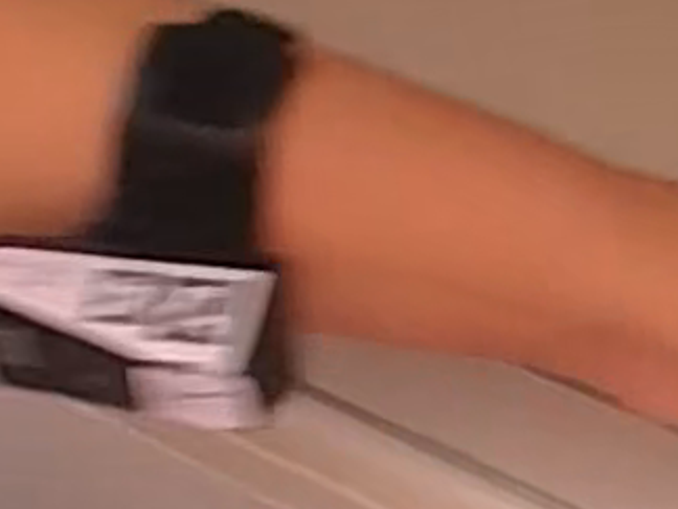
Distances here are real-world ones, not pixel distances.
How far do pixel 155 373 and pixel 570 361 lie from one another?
9.3cm

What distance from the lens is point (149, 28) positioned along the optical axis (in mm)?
317

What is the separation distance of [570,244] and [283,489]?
0.456 ft

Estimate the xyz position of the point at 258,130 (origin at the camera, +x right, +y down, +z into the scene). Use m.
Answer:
(-0.017, -0.027, 0.299)

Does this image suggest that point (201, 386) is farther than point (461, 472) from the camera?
No

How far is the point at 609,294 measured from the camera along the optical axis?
0.965 feet

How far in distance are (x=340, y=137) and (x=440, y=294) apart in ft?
0.136

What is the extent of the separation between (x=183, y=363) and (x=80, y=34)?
8.4 cm

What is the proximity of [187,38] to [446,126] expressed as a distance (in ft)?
0.207

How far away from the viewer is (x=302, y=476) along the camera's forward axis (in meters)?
0.394

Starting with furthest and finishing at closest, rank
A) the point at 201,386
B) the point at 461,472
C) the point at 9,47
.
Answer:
the point at 461,472, the point at 9,47, the point at 201,386

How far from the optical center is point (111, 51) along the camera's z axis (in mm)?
314

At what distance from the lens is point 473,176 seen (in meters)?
0.302

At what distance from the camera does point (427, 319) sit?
315 mm

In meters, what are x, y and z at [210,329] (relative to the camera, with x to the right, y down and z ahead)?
(-0.026, 0.015, 0.281)

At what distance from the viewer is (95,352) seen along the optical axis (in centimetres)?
29.0

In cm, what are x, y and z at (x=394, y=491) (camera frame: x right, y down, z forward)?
(1.6, 6.6, 38.8)

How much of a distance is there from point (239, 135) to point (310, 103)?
17 millimetres

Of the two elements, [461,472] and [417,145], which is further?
[461,472]

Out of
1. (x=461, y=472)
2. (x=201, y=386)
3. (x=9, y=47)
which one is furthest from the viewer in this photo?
(x=461, y=472)

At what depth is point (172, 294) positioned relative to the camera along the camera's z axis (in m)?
0.286

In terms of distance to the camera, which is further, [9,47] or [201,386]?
[9,47]

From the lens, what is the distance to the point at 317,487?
0.392m
